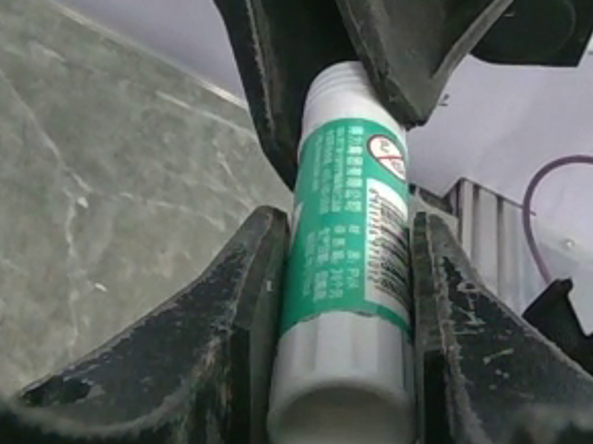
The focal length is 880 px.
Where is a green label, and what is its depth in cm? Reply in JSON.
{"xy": [363, 251], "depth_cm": 12.2}
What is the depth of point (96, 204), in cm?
64.5
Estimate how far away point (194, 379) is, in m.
0.076
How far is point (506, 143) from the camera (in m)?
0.905
